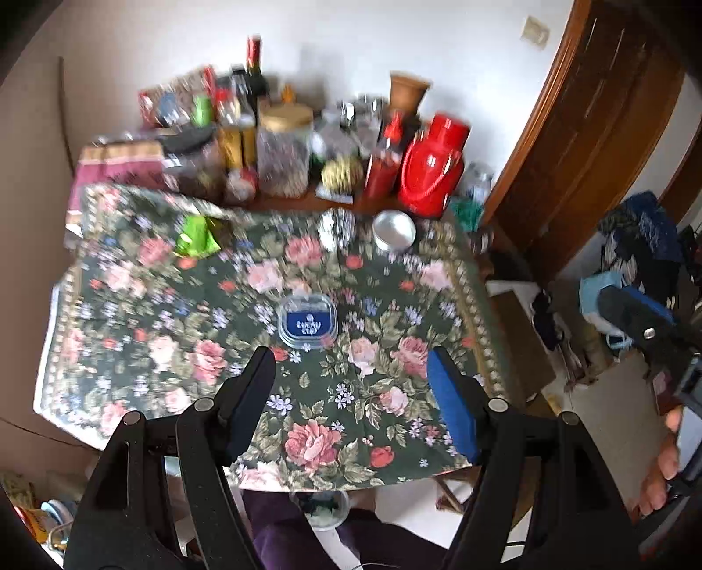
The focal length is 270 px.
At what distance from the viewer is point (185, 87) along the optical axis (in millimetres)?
449

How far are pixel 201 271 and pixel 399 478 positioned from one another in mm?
374

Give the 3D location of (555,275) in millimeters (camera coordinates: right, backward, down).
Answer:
(1282, -1342, -44)

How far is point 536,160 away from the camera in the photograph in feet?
4.157

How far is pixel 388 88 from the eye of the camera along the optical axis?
56.2cm

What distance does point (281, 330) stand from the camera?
31.8 cm

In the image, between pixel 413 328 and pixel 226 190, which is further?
pixel 226 190

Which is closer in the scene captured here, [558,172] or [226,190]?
[226,190]

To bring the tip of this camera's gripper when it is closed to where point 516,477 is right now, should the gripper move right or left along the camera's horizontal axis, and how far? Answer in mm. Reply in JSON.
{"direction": "right", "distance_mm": 41}

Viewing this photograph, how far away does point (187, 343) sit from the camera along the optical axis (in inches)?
11.33

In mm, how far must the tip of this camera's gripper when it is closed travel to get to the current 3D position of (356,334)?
207

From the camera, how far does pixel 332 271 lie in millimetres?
385

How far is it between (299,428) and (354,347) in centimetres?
11.8

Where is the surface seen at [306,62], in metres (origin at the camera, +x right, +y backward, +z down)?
(-0.108, -0.485, -0.534)

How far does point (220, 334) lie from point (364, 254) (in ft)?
0.787

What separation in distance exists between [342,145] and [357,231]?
21.8cm

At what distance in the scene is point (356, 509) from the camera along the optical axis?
2.295ft

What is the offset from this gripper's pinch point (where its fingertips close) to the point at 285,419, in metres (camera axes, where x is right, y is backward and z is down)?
(-0.072, -0.131, 0.116)

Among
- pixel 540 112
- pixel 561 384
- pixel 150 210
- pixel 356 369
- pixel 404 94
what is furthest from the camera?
pixel 561 384

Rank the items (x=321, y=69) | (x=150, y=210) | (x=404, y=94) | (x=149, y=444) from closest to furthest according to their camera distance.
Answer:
(x=149, y=444) → (x=150, y=210) → (x=404, y=94) → (x=321, y=69)

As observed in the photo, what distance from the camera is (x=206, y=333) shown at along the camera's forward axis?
11.85 inches

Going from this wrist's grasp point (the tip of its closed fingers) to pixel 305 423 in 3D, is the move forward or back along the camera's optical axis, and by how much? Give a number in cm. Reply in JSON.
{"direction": "forward", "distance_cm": 13.2}

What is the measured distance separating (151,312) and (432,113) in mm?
792

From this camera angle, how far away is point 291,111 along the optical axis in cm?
38.0

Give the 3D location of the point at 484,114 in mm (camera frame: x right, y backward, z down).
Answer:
(393, -611, -496)

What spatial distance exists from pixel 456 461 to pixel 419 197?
1.322 feet

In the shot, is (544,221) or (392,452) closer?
(392,452)
